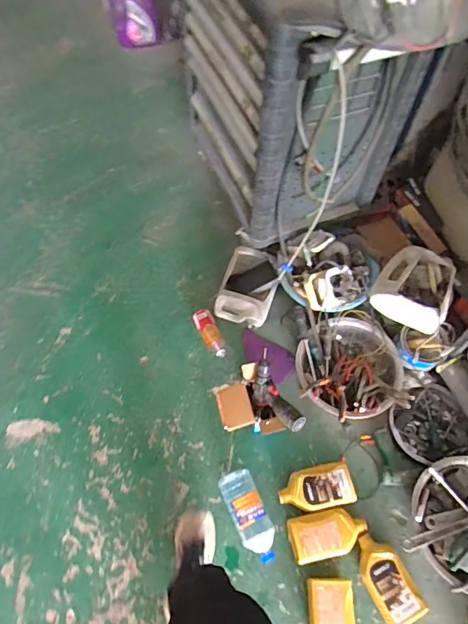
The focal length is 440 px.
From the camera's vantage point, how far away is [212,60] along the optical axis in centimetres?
142.0

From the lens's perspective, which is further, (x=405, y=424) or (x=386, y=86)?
(x=405, y=424)

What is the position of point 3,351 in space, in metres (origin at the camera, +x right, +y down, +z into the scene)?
(-0.820, 0.141, 1.554)

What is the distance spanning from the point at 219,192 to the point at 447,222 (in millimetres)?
923

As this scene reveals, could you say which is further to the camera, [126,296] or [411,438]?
[126,296]

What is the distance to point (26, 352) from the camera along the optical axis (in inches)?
60.86

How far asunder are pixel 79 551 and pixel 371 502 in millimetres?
871

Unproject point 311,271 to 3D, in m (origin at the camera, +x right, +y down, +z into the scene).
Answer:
(0.266, -0.137, 1.491)

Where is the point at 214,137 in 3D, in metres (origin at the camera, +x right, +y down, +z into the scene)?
(-0.076, -0.668, 1.664)

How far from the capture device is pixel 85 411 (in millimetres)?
1440

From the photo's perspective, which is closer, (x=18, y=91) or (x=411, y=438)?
(x=411, y=438)

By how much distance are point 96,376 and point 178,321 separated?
349 millimetres

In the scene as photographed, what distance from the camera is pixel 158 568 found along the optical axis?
1.229m

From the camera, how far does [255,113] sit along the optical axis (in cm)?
122.0

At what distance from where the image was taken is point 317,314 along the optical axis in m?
1.472

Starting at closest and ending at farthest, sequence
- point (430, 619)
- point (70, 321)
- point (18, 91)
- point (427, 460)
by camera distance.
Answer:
point (430, 619) < point (427, 460) < point (70, 321) < point (18, 91)

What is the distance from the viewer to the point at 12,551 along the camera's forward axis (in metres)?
1.241

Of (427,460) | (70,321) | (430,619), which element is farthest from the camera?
(70,321)

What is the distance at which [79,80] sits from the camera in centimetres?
229.7

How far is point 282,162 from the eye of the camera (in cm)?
129.7

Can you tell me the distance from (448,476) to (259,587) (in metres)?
0.621

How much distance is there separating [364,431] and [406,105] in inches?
39.25

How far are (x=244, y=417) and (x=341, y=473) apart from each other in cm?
32.8
